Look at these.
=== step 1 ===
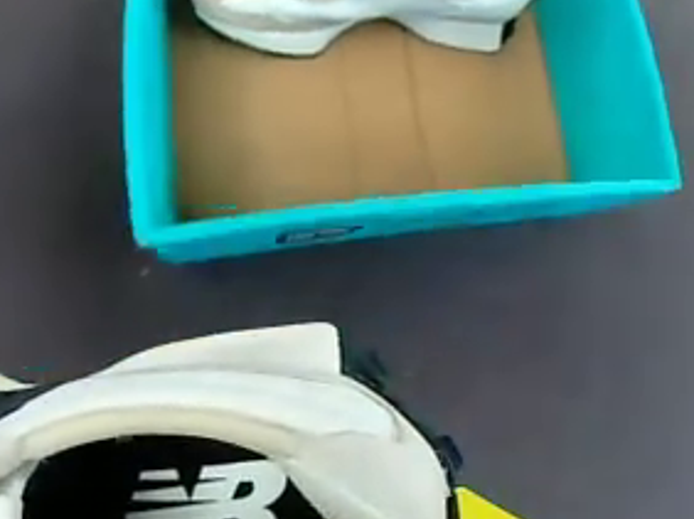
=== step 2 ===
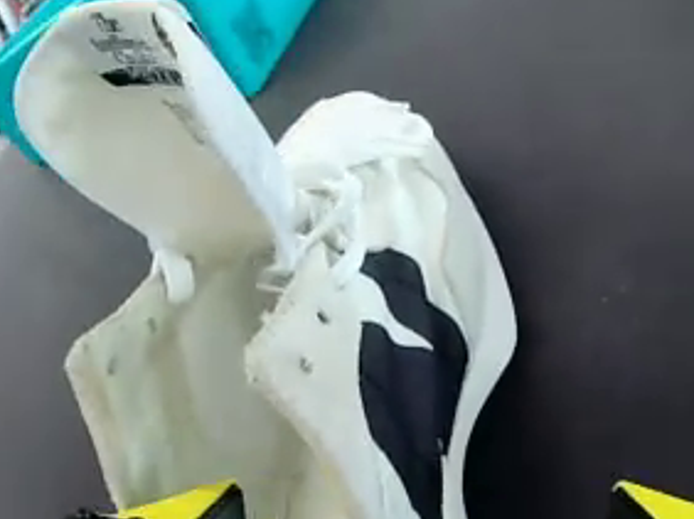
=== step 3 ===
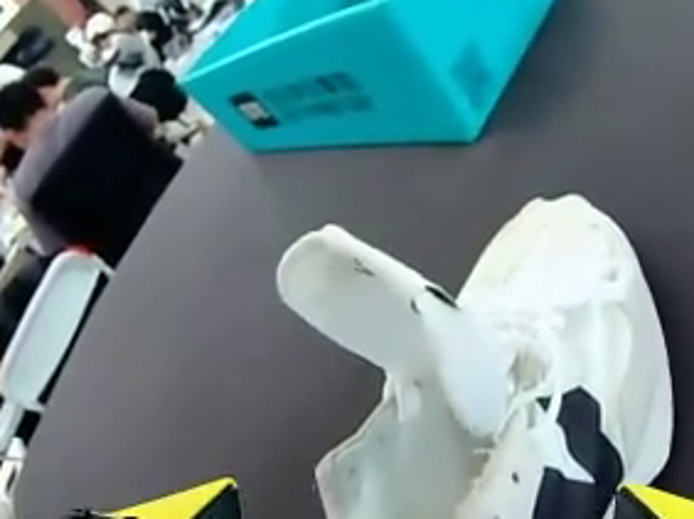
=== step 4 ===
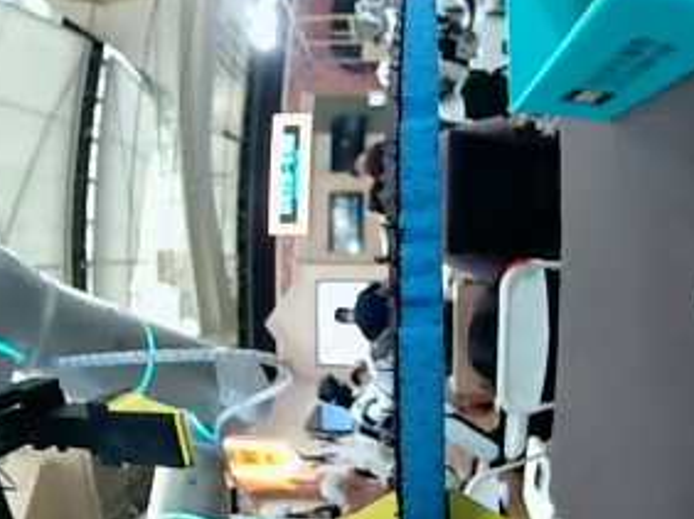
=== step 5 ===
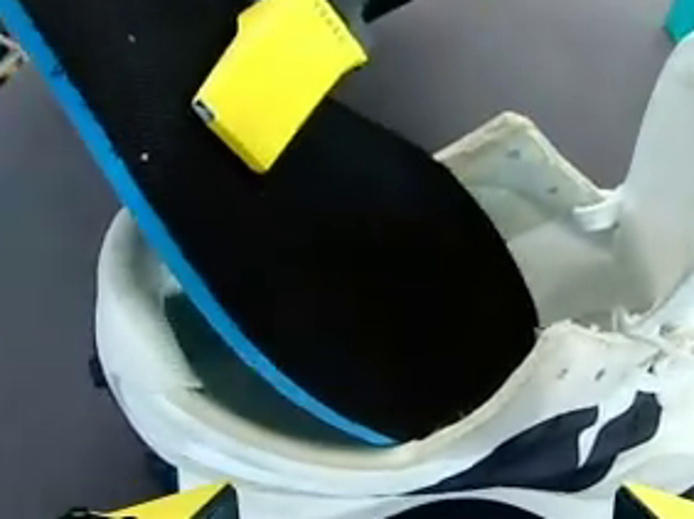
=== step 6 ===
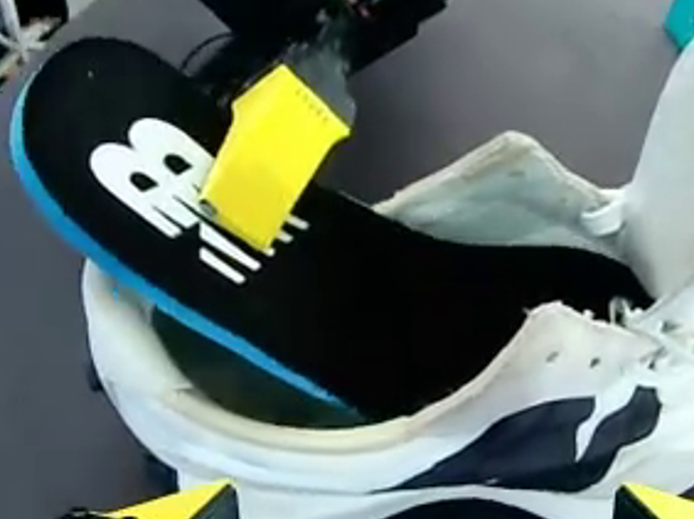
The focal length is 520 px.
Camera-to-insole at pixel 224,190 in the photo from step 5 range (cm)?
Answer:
It's 9.6 cm away.
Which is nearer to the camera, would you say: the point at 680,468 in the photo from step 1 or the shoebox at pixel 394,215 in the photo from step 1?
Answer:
Should be the shoebox at pixel 394,215 in the photo from step 1.
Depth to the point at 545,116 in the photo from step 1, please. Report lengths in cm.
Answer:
Maybe 46.0 cm.
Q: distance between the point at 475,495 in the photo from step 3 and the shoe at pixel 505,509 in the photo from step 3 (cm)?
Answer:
About 1.1 cm.
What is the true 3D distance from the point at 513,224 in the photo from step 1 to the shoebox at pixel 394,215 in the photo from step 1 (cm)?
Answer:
Straight line: 19.6 cm.
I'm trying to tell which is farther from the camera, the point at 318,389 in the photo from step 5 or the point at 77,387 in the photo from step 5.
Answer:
The point at 77,387 in the photo from step 5 is farther.
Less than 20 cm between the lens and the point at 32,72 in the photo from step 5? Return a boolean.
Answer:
False
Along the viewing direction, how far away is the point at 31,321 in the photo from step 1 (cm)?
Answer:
36.6 cm or so.
